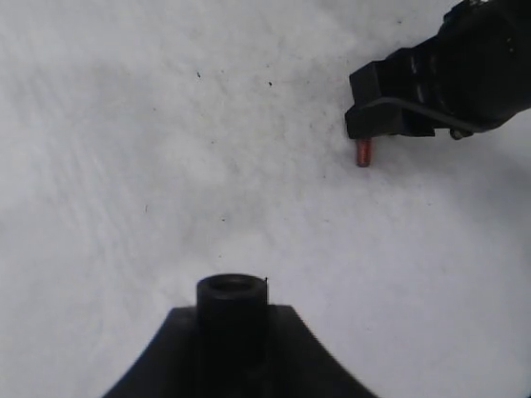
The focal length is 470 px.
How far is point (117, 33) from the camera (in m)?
0.33
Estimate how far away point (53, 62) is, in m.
0.32
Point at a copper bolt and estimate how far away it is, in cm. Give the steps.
Position in the image: (364, 145)
Edge pixels: (364, 139), (364, 167)
Size in pixels = 167 − 139 = 28 px
Actual size ≈ 2.0 cm
Depth = focal length × actual size ÷ size in pixels = 470 × 2.0 ÷ 28 = 33.6 cm
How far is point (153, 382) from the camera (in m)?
0.08
